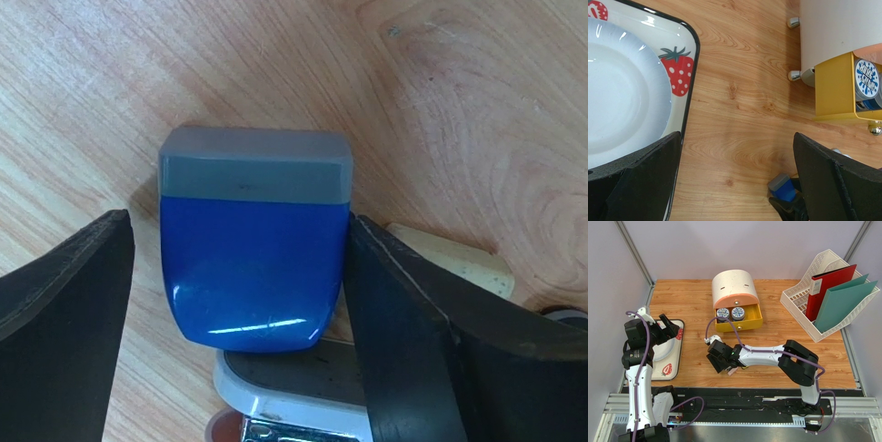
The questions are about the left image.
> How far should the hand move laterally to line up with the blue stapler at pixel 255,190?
Right: 0.4 cm
